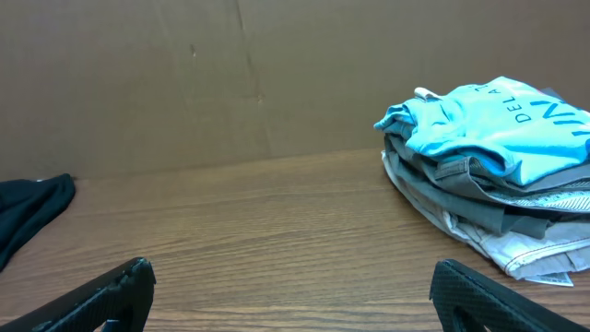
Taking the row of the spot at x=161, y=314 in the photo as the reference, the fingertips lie above it.
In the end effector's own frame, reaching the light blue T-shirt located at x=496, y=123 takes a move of 24.4 cm to the right, 3.1 cm down and 27.5 cm forward.
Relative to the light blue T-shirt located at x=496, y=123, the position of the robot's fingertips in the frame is lower.
